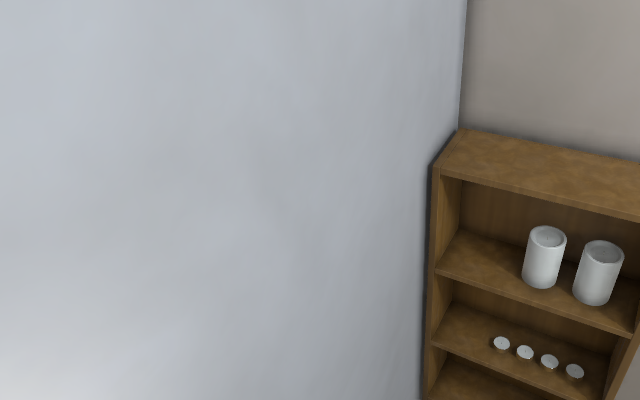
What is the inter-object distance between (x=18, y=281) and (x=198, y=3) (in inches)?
9.23

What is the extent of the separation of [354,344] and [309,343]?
0.19 meters

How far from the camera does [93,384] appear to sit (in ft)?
1.33

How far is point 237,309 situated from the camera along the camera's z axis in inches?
21.86

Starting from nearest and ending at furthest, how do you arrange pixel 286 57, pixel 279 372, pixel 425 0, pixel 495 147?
pixel 286 57
pixel 279 372
pixel 425 0
pixel 495 147

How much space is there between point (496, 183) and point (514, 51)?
0.810 ft

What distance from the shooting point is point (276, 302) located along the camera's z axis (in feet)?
2.05

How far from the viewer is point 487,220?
1.18 meters

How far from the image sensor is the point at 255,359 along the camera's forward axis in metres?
0.62

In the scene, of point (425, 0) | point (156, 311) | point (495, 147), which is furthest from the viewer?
point (495, 147)

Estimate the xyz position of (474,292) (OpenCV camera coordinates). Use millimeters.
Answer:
(396, 237, 1332)

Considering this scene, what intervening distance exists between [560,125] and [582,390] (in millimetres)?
607

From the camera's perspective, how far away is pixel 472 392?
146.0cm

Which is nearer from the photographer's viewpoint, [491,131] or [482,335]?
[491,131]

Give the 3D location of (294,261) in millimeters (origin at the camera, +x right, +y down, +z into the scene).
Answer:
(-31, 75, 637)

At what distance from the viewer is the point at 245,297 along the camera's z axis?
563 mm

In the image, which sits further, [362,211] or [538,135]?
[538,135]

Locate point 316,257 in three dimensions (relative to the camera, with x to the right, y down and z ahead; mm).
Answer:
(-5, 76, 686)

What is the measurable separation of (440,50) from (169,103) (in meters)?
0.61

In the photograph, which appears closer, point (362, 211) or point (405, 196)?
point (362, 211)

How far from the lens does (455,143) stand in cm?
103.1

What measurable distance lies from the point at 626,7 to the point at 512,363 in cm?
80.4

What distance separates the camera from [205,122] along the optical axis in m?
0.44
